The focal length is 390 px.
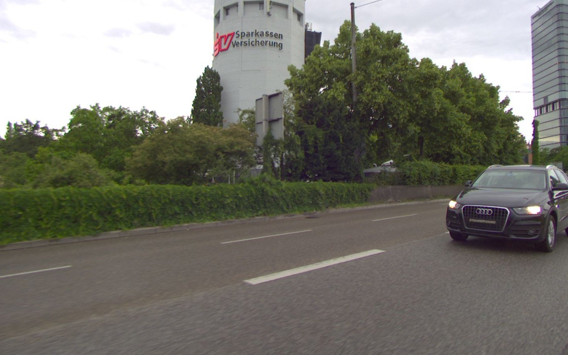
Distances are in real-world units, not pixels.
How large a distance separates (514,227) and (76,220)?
9.97 metres

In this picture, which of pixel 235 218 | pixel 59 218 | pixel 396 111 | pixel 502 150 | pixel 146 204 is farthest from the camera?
pixel 502 150

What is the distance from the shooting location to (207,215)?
1244 cm

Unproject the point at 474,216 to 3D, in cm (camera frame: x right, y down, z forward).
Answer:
(362, 72, 741)

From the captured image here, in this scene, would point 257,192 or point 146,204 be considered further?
point 257,192

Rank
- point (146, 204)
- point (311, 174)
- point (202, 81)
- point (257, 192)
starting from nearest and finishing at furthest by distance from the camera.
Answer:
1. point (146, 204)
2. point (257, 192)
3. point (311, 174)
4. point (202, 81)

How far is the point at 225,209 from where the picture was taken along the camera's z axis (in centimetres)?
1294

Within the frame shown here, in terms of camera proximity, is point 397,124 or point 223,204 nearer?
point 223,204

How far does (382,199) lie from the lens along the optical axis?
19.8m

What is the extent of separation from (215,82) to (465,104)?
34189 mm

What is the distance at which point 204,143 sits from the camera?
46.4 ft

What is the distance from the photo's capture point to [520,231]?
6.95m

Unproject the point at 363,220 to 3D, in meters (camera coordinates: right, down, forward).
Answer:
(2.47, 1.28, 12.08)

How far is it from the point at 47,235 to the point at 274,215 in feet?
23.1

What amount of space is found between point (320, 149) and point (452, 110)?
15.7m

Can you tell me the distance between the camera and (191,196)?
40.4 ft

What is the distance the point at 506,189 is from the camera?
24.9ft

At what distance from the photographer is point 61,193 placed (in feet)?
32.1

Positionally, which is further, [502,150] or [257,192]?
[502,150]

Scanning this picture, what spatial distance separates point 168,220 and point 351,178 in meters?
11.3

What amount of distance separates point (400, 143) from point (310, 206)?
59.8 ft

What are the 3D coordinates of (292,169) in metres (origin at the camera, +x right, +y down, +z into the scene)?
(0.43, -0.37, 18.51)

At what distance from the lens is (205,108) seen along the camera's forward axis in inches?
2154
